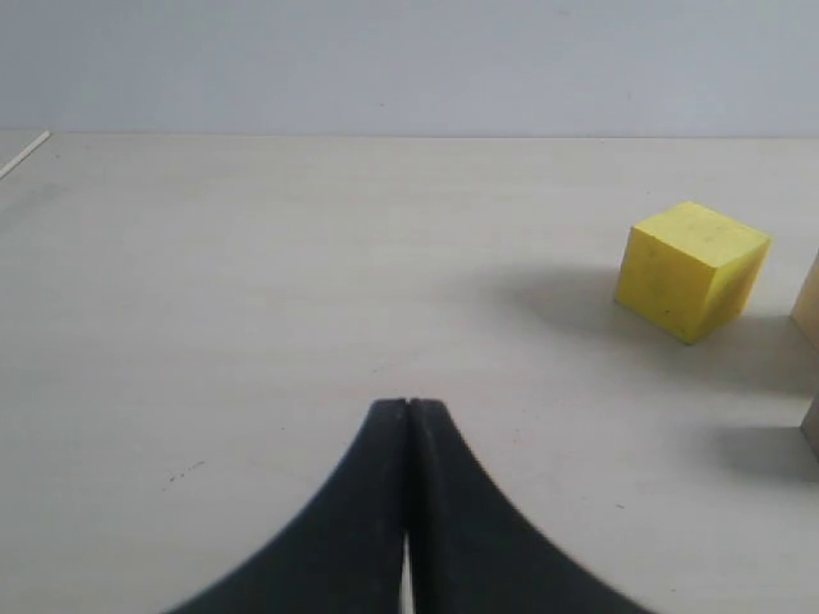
the yellow cube at pixel (692, 261) distance along gripper axis: 25.3 centimetres
TCP to the smallest bare wood cube at pixel (806, 310) along tool axis: 27.4 centimetres
